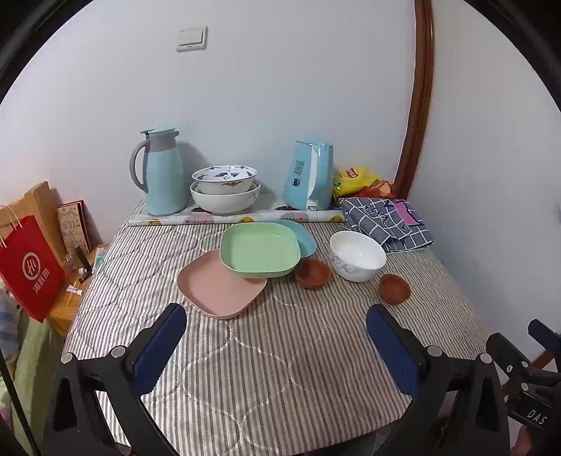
Question: Report the depth value at the spot at pixel (95, 283). Use cm. Just the number.
Answer: 33.2

Question: Determine whether the spot at pixel (190, 274) is positioned at a distance of less than 20 centimeters from the camera.
Answer: nope

Question: How far does the camera sit from the spot at pixel (336, 410)? Use cm. Just the number.
Answer: 21.8

Question: How far do you reckon the spot at pixel (287, 217) is from the spot at pixel (139, 94)? Use cm. Just the number.
Answer: 60.7

Question: Could you estimate how far the spot at pixel (139, 94) is from the camera? Use cm. Just the number.
Answer: 44.0

Question: Identify the one closer to the camera: the spot at pixel (316, 336) or the spot at pixel (287, 217).
Answer: spot at pixel (316, 336)

